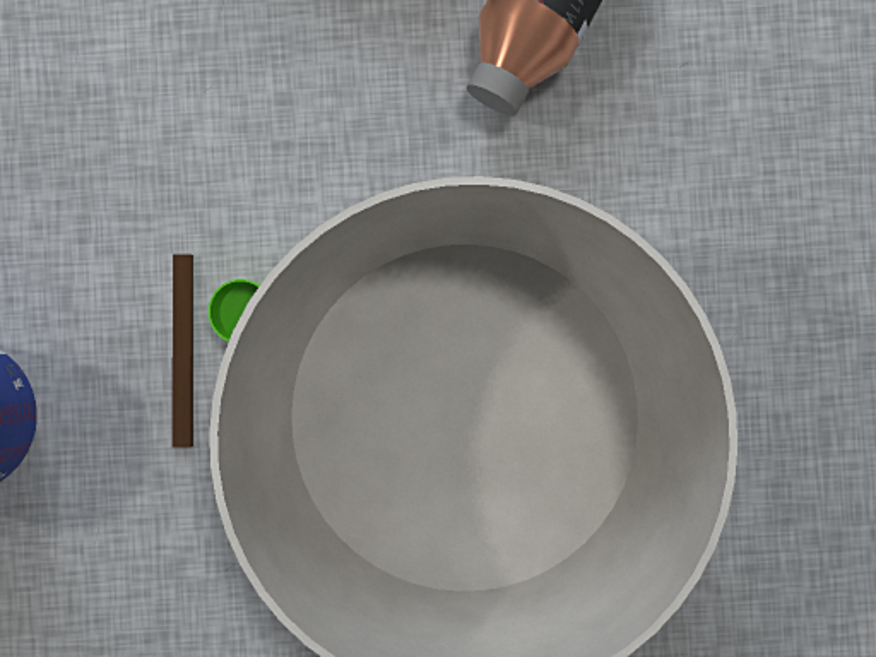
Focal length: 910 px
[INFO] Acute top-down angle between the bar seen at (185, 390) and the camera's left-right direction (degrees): 90
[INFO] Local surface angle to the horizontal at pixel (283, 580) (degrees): 89
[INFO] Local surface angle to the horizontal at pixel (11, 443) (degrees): 90
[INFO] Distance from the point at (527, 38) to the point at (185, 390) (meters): 0.258
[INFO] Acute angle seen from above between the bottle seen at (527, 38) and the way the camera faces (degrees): 25
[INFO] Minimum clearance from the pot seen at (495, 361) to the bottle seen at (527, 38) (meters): 0.059
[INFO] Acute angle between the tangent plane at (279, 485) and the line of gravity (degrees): 9
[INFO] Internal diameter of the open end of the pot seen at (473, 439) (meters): 0.210
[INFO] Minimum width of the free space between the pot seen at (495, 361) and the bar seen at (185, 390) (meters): 0.051
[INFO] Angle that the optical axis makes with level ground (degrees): 89
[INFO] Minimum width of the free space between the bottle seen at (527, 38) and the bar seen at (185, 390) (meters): 0.173
